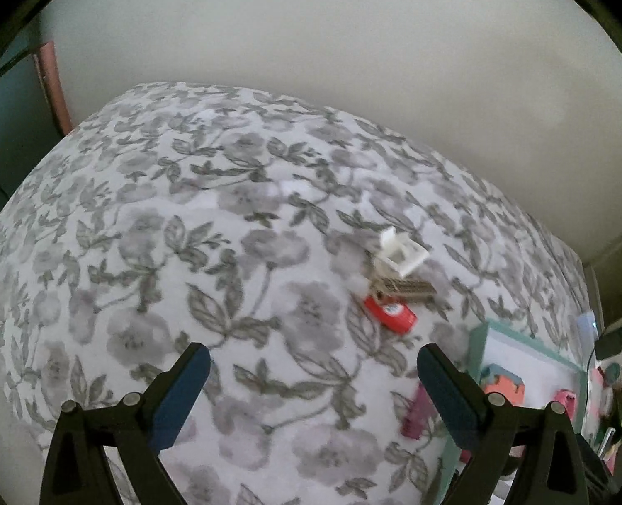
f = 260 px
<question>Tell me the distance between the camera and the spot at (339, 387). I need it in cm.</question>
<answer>19.3 cm</answer>
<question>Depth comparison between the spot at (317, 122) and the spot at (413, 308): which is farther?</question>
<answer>The spot at (317, 122)</answer>
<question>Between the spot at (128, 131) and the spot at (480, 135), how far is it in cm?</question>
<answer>66.7 cm</answer>
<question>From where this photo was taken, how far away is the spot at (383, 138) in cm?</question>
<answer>39.8 cm</answer>
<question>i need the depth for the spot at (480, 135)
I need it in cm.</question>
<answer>37.7 cm</answer>
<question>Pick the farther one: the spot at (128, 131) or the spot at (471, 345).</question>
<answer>The spot at (128, 131)</answer>
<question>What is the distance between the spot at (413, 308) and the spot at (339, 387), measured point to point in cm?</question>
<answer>11.0 cm</answer>
